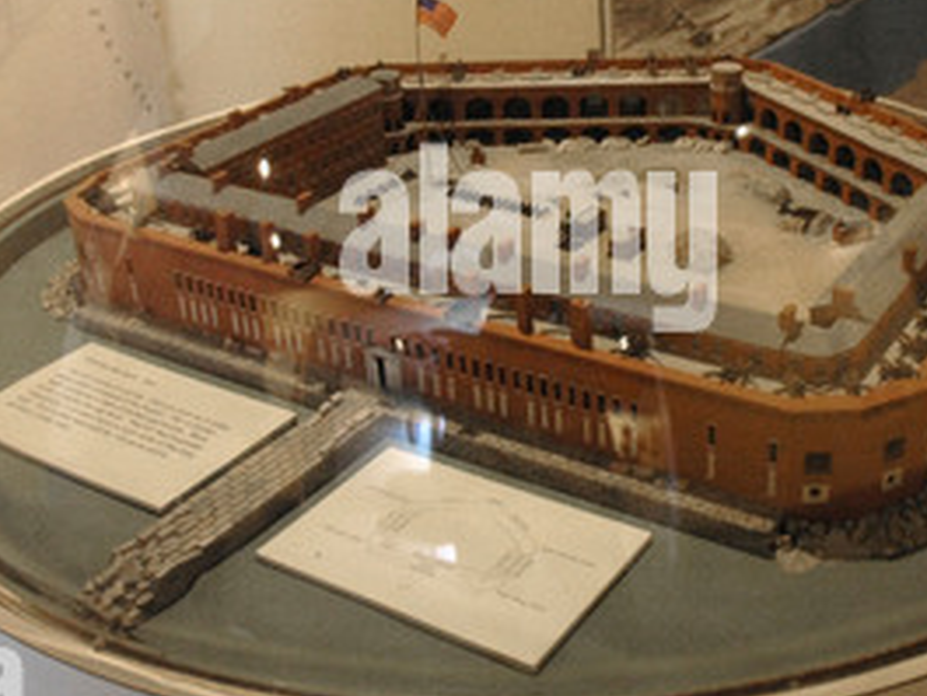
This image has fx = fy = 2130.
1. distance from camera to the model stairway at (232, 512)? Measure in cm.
It's 169.8cm away.
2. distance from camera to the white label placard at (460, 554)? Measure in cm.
It's 163.6cm away.
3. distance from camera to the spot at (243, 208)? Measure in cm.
It's 187.4cm away.
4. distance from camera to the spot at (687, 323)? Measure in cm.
It's 165.9cm away.
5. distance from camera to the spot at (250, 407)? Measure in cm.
It's 182.6cm away.
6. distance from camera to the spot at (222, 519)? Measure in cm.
It's 169.0cm away.
